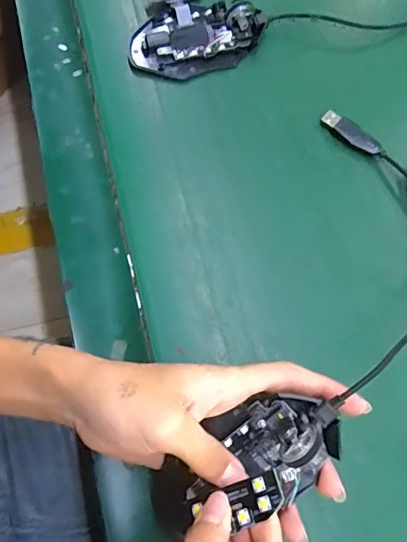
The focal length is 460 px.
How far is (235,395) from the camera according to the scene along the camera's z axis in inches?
10.20

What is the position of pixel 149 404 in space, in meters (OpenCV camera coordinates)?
(-0.029, 0.069, 0.241)

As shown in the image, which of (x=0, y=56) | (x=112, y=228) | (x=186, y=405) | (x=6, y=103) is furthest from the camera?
(x=6, y=103)

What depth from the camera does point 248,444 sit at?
27.1 centimetres

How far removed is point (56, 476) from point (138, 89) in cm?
37.6

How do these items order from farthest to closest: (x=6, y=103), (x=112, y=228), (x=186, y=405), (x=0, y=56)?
(x=6, y=103)
(x=0, y=56)
(x=112, y=228)
(x=186, y=405)

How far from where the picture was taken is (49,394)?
10.36 inches

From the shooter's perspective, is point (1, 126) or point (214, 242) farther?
point (1, 126)

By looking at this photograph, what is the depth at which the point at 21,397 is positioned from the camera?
0.888ft

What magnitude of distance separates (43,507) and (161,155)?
0.352m

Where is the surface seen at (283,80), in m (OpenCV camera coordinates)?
(0.065, -0.160, 0.386)

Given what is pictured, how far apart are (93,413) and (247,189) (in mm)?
207

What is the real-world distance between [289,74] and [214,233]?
0.153m

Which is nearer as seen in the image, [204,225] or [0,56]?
[204,225]

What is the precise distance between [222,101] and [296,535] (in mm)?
313

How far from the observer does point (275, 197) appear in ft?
1.208

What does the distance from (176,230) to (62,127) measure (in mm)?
129

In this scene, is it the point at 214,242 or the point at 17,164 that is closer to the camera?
the point at 214,242

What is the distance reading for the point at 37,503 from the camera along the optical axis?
1.434ft

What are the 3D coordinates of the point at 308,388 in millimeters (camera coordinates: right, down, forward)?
(58, 65, 269)

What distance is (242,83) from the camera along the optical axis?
0.386m

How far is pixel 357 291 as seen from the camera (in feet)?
1.183

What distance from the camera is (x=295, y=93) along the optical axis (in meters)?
0.384
